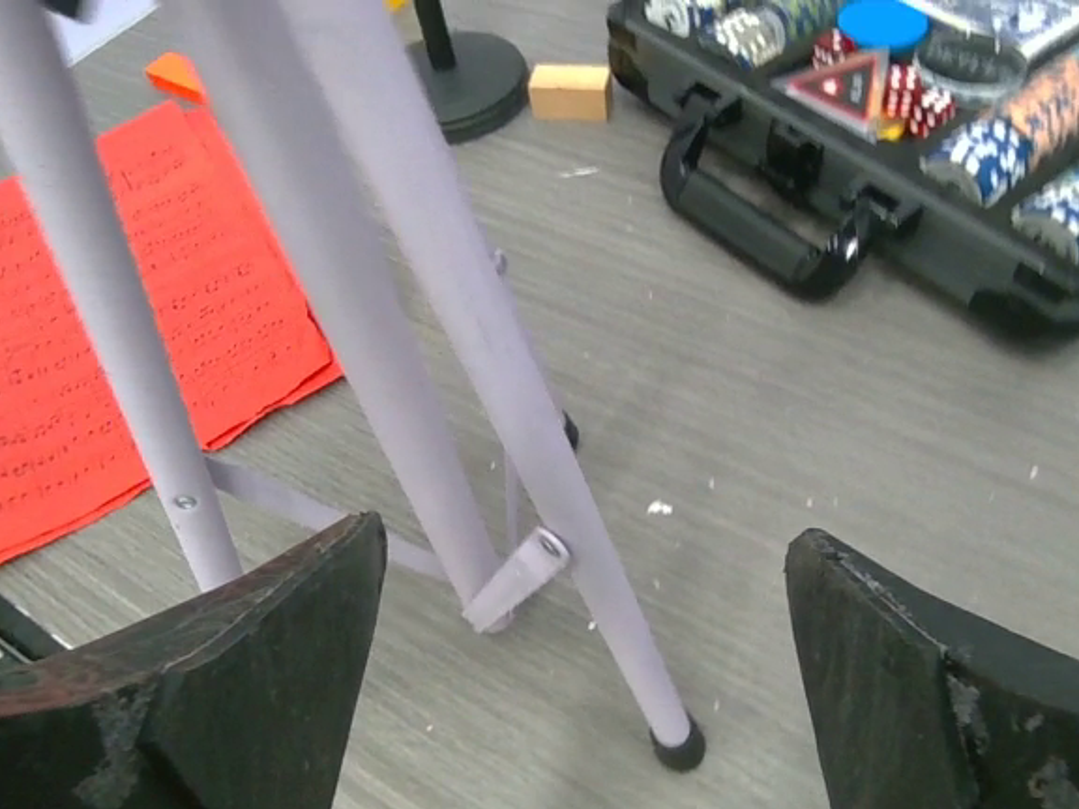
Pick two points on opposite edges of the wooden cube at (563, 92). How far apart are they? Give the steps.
True size ≈ 5.4 cm
Opposite edges: (528, 91), (611, 94)
Size in pixels = √((611 − 528)² + (94 − 91)²) = 83 px
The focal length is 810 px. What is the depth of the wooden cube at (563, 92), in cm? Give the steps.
Distance from the camera = focal length × true size ÷ size in pixels = 810 × 5.4 ÷ 83 = 52.7 cm
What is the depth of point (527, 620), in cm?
34.8
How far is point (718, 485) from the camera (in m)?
0.376
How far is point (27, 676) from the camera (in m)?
0.078
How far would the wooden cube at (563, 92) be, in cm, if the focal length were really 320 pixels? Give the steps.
Distance from the camera = focal length × true size ÷ size in pixels = 320 × 5.4 ÷ 83 = 20.8 cm
